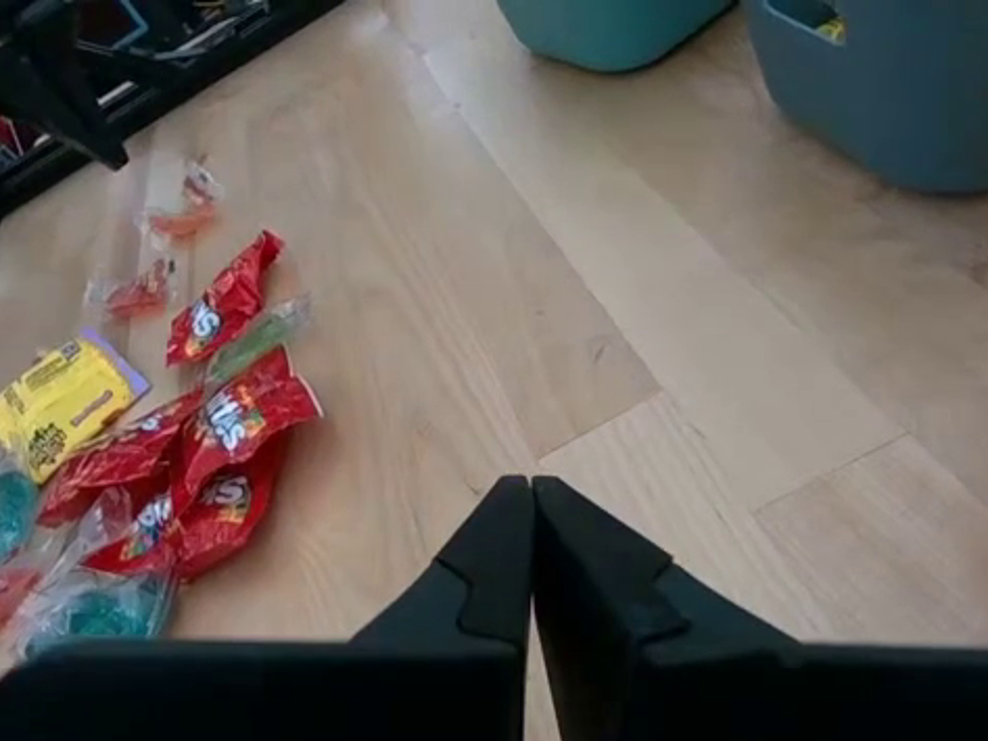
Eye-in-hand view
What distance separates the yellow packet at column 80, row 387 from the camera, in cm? 36.0
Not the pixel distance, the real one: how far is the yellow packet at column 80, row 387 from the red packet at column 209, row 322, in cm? 8.1
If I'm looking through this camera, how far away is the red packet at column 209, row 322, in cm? 35.3
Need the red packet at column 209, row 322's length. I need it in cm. 8.7
